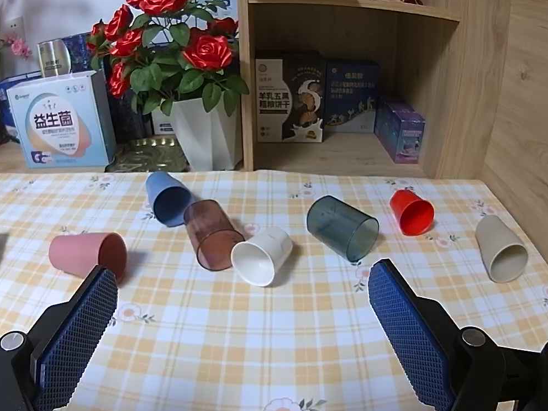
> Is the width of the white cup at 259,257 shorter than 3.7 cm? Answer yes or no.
no
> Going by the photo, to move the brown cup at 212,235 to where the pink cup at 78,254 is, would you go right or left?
left
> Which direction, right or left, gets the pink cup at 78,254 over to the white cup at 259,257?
right
